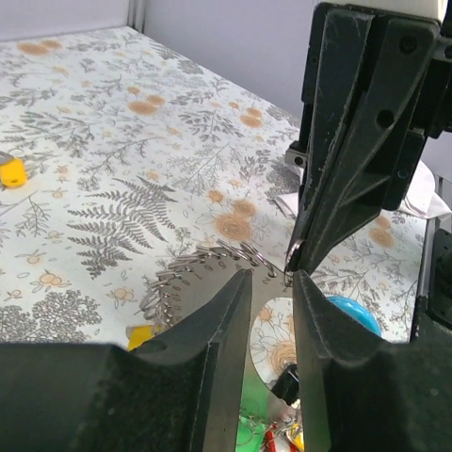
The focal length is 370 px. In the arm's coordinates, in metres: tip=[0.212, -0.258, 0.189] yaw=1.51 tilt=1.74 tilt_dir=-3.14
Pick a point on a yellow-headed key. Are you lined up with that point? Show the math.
Yellow-headed key: at (11, 171)
Where the gripper would land if lowered straight down: (186, 439)
Offset right in the picture ≈ -0.225 m
Offset up in the picture ≈ 0.218 m
Picture right, in the arm's axes = (cos(yaw), sin(yaw)) = (cos(1.51), sin(1.51)) = (0.061, 0.998)
Picture up, in the arm's axes = (-sin(yaw), cos(yaw)) = (-0.998, 0.061)
Move = offset right × picture right + offset up × picture up = -0.225 × (0.061, 0.998) + 0.218 × (-0.998, 0.061) = (-0.231, -0.211) m
New position = tip + move = (0.212, -0.258) + (-0.231, -0.211) = (-0.019, -0.469) m
Length of the move = √((-0.231)² + (-0.211)²) = 0.313 m
Lined up (within 0.02 m)? 0.313 ≥ 0.02, so no
